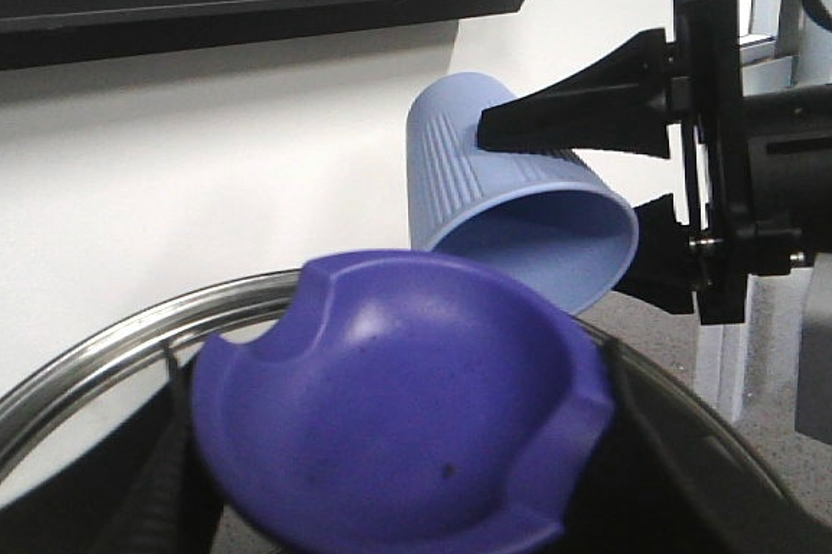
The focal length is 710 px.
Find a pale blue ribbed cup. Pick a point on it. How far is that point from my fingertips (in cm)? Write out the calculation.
Where the fingertips would meet: pixel (406, 397), depth ~ 11.6 cm
Pale blue ribbed cup: pixel (538, 217), depth ~ 31.3 cm
Forward = object depth - fingertip depth = 31.3 - 11.6 = 19.7 cm
Right of the fingertips ~ 5.8 cm
Down from the fingertips ~ -2.3 cm
Straight-line distance = sqrt(forward**2 + right**2 + down**2) = sqrt(19.7**2 + 5.8**2 + (-2.3)**2) = 20.7 cm
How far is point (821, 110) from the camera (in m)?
0.240
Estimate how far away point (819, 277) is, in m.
0.229
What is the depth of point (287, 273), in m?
0.194
